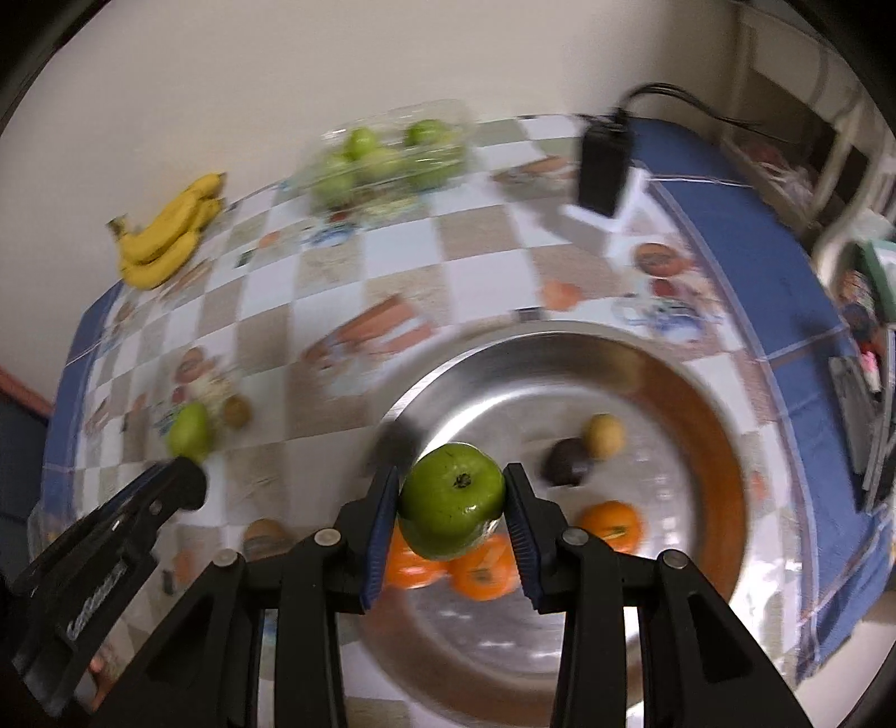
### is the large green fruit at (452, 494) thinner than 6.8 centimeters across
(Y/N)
Y

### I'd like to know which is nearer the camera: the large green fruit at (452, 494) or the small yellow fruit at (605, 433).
The large green fruit is in front.

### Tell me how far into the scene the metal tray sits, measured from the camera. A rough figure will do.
Maybe 20 centimeters.

